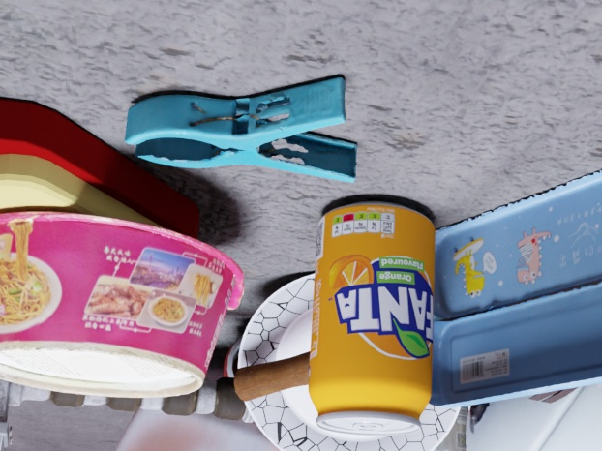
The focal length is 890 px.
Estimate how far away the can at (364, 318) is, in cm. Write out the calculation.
Edges: (375, 201), (368, 435)
Actual size ≈ 15.3 cm
Size in pixels = √((375 − 368)² + (435 − 201)²) = 234 px
Depth = focal length × actual size / size in pixels = 890 × 15.3 / 234 = 58.2 cm
